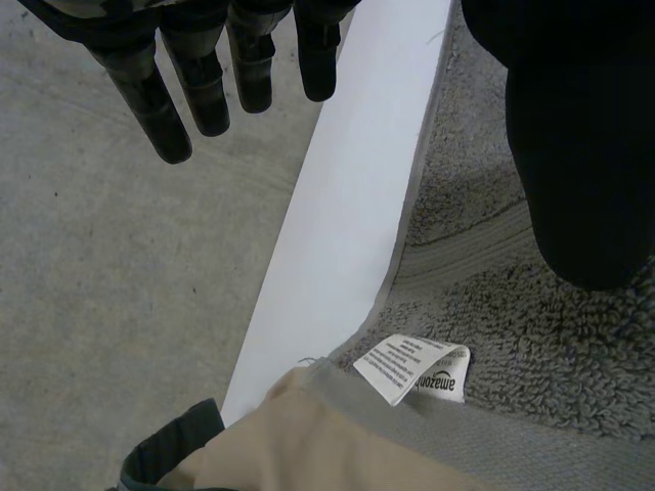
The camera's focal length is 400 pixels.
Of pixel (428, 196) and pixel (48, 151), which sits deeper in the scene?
pixel (48, 151)
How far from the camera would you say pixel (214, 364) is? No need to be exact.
~63 cm
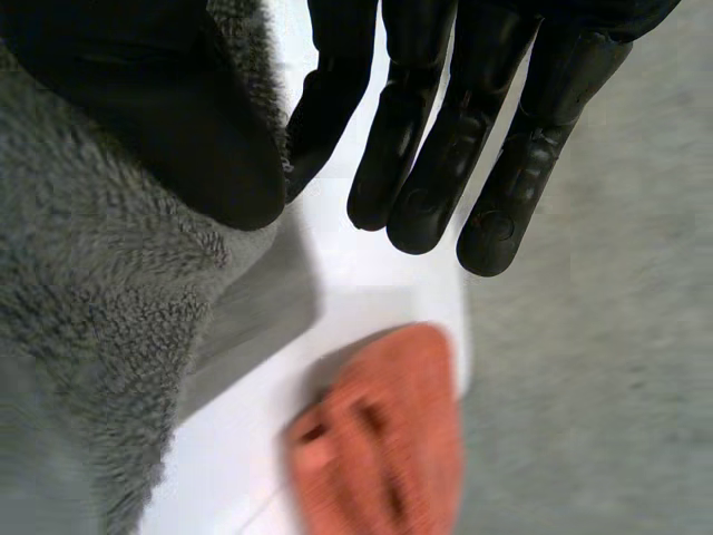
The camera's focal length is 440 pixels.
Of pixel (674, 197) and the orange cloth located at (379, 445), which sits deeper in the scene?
pixel (674, 197)
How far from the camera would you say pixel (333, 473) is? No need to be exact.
~24 cm
